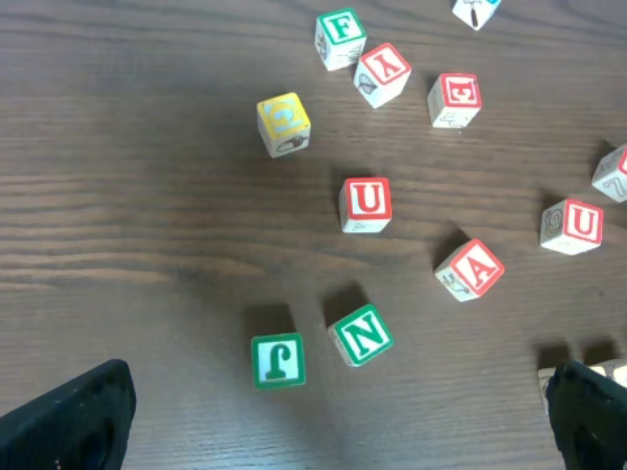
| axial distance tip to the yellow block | 228 mm |
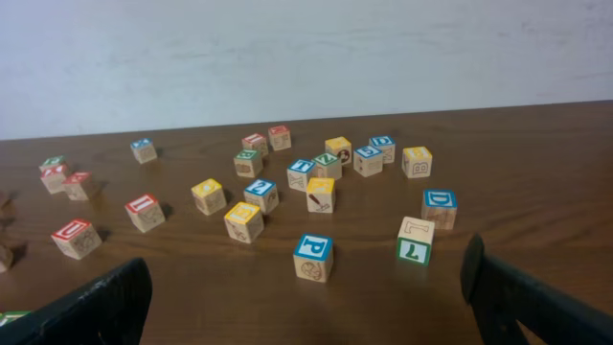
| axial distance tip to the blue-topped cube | 149 mm |
